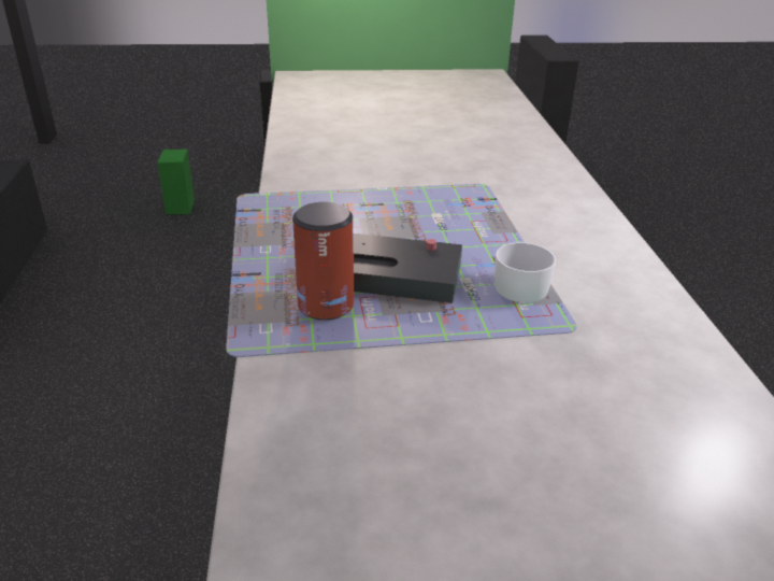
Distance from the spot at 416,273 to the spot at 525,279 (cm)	12.8cm
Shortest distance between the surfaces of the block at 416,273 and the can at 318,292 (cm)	0.5cm
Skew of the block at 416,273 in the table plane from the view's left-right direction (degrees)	11 deg
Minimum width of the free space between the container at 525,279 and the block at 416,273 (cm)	4.5cm
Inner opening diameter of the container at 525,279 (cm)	6.8cm
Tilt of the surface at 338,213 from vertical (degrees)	90 deg
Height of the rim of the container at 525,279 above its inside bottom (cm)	3.8cm
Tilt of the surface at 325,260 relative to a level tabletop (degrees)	90 deg
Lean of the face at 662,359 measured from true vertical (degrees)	90 deg
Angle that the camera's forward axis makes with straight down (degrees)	57 deg
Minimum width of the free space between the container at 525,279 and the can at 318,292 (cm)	17.5cm
